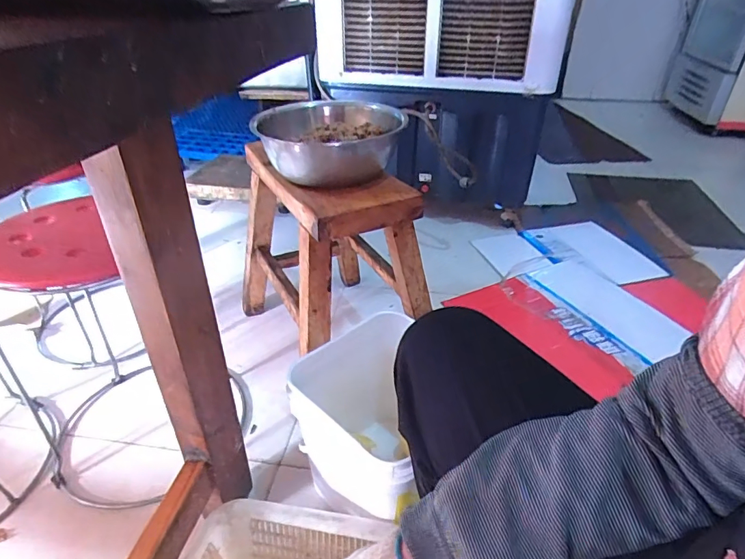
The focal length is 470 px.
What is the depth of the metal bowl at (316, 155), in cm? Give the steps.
Endpoints: (249, 123), (408, 123)
Real size ≈ 30.9 cm
Size in the image = 408 - 249 = 159 px
Depth = focal length × real size / size in the image = 470 × 30.9 / 159 = 91.3 cm
